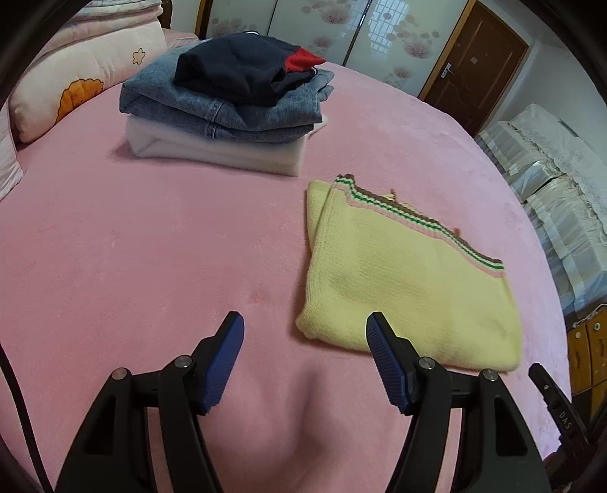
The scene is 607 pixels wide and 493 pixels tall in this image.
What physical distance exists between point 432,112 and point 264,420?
1.357 metres

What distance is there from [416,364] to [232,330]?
81 millimetres

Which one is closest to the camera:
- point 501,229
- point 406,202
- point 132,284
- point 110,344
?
point 110,344

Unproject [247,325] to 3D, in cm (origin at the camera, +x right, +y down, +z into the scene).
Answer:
(-4.1, 5.1, 16.8)

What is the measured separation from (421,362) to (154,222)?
0.237m

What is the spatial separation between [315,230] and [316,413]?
0.158 meters

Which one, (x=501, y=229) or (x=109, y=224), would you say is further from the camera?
(x=501, y=229)

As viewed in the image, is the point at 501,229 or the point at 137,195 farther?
the point at 501,229

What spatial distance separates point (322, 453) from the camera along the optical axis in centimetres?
12.4

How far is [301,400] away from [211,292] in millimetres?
108

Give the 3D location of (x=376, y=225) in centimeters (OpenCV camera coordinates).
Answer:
(7.8, -3.4, 23.7)

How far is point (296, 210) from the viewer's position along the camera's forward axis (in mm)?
248

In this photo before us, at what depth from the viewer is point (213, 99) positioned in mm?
208

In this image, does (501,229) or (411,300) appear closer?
(411,300)

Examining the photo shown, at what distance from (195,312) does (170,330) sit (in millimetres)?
24

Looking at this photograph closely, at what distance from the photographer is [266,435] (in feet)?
0.412

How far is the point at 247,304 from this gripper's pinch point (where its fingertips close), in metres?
0.063

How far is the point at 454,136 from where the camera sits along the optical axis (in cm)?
73.9

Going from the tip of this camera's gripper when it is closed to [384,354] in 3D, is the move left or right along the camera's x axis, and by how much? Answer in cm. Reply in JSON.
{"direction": "right", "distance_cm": 3.6}

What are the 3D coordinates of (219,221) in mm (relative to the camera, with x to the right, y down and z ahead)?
(-80, -36, 217)

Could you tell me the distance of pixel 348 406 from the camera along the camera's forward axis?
0.149 metres

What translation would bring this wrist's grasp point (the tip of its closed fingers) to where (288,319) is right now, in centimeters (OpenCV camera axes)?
(-1.1, 1.4, 4.8)

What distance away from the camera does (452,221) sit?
327 millimetres

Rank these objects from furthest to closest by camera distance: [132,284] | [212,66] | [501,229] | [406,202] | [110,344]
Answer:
[501,229] → [406,202] → [212,66] → [132,284] → [110,344]

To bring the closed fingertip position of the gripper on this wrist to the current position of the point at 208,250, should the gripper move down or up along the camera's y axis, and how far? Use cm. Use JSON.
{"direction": "up", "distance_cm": 4.2}

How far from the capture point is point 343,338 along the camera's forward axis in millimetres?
170

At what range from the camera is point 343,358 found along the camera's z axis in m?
0.170
